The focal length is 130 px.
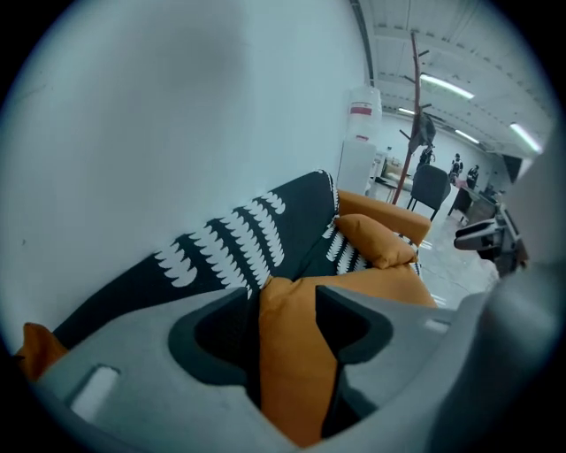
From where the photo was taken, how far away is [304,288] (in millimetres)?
280

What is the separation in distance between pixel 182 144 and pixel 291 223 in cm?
31.7

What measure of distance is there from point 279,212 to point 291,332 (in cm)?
27.0

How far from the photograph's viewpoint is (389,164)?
3517mm

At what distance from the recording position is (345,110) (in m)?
0.78

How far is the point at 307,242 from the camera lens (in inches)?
19.08

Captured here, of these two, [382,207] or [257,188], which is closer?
[257,188]

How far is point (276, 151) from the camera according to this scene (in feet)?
1.16

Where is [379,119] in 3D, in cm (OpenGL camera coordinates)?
(81.5, 87.9, -79.7)

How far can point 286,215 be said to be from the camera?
370mm

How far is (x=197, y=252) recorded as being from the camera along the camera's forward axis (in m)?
0.20

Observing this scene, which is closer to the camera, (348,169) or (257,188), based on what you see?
(257,188)

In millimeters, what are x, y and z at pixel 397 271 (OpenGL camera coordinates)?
(338, -141, -310)

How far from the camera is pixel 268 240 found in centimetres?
31.5

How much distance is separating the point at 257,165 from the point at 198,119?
0.17m

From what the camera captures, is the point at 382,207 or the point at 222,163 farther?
the point at 382,207

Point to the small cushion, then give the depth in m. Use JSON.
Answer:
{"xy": [376, 239], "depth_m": 0.406}

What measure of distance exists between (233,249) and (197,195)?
120 mm
